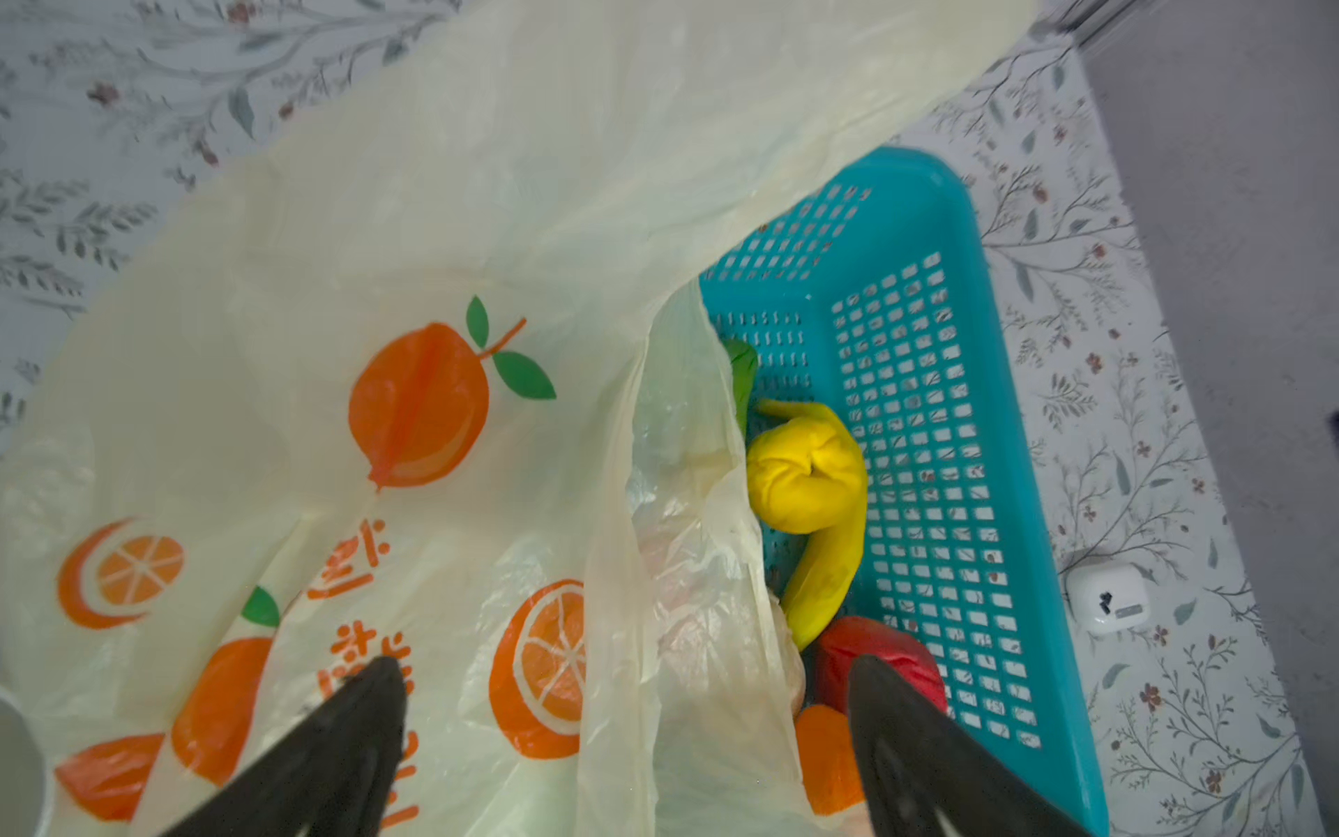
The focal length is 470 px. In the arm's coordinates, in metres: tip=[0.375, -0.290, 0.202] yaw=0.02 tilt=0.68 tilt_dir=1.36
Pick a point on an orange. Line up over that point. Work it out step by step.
Orange: pixel (537, 681)
Where the gripper would land: (590, 611)
Gap right in the image ≈ -0.018 m
Gap up in the image ≈ -0.022 m
Image right, in the arm's axes = (cos(yaw), sin(yaw)) = (cos(0.02), sin(0.02)) = (1.000, 0.020)
Image up, in the arm's axes = (-sin(yaw), cos(yaw)) = (-0.020, 1.000)
Move = gap right × image right + gap up × image up = -0.018 × (1.000, 0.020) + (-0.022) × (-0.020, 1.000) = (-0.018, -0.022) m
Target = tip + move = (0.375, -0.290) + (-0.018, -0.022) = (0.357, -0.312) m
Distance to move = √((-0.018)² + (-0.022)²) = 0.028 m
Lined up already (within 0.02 m)? 0.028 ≥ 0.02, so no
